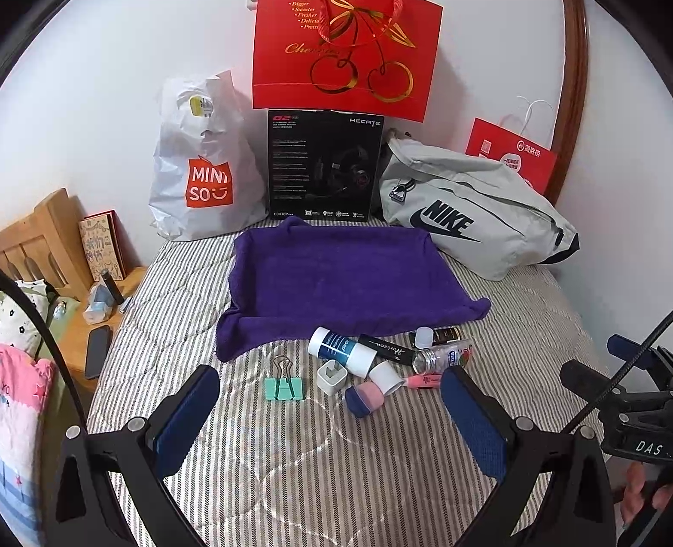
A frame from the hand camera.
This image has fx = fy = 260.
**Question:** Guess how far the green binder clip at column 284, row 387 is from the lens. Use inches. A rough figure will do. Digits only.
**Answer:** 10

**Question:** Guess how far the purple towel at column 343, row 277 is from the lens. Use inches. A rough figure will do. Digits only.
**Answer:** 16

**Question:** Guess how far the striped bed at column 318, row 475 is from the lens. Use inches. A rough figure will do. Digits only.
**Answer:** 8

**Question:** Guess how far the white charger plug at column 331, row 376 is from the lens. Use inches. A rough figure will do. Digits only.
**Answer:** 10

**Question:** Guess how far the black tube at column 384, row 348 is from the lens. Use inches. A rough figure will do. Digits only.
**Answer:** 12

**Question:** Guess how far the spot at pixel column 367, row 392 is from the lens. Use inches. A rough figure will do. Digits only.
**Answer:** 10

